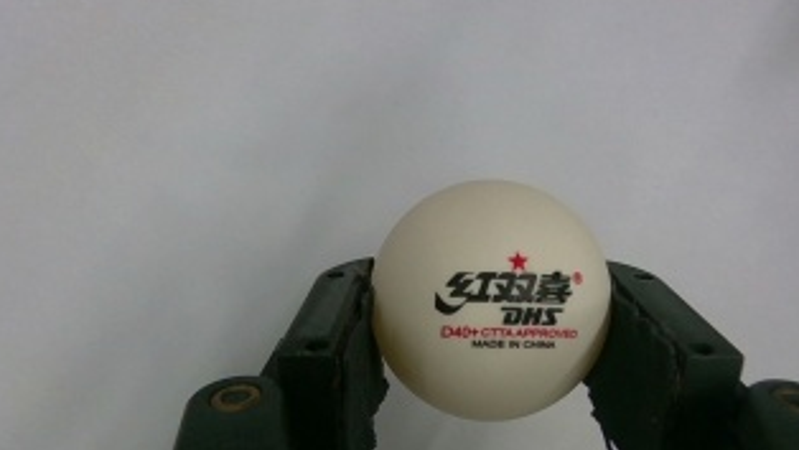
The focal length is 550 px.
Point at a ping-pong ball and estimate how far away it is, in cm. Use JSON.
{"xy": [489, 270], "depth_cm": 7.0}
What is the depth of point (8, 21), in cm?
18.3
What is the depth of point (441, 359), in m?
0.072
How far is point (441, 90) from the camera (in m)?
0.182
